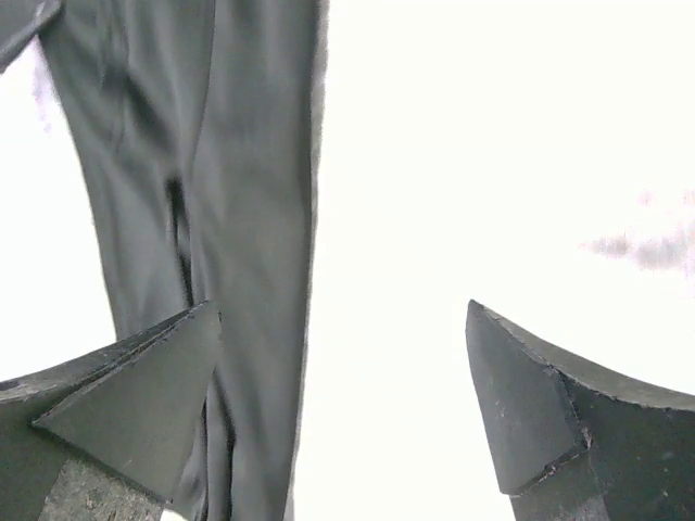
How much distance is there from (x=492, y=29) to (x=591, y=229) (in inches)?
3.27

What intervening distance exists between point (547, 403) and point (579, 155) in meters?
0.106

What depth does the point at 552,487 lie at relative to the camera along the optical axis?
0.082 meters

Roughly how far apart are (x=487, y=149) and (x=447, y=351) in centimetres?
9.9

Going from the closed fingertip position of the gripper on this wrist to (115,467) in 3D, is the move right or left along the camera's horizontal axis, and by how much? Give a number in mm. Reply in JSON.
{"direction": "left", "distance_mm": 43}

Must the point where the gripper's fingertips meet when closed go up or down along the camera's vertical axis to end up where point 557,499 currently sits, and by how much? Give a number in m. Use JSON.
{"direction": "down", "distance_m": 0.027}

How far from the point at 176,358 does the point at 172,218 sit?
0.695 feet

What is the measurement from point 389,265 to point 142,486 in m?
0.143

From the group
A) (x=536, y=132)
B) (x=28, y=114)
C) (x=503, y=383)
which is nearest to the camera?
(x=503, y=383)

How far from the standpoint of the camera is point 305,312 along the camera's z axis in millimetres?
255

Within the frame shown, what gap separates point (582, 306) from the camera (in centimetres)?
17.0

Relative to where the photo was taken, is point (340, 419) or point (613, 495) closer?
point (613, 495)

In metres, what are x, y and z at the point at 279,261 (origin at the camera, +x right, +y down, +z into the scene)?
(-0.046, 0.002, 0.255)

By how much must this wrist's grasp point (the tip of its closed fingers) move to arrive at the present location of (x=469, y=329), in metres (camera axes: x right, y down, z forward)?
(0.043, 0.005, -0.007)

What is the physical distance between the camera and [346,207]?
217 millimetres

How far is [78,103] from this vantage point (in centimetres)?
32.1

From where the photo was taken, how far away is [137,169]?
30.7 cm

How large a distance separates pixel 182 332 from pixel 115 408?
0.033m

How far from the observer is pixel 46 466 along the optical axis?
0.220 ft

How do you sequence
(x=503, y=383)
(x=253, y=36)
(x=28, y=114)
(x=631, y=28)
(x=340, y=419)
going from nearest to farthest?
(x=503, y=383) < (x=631, y=28) < (x=253, y=36) < (x=340, y=419) < (x=28, y=114)

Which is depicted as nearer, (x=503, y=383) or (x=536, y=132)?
(x=503, y=383)

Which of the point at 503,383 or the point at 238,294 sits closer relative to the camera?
the point at 503,383

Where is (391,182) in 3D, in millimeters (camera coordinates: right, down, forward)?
(16, -35, 199)

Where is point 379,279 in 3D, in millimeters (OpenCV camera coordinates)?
(12, 11, 221)

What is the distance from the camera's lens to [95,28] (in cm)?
28.2

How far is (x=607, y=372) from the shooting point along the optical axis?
0.086 metres

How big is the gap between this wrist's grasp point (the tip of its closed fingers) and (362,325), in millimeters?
90
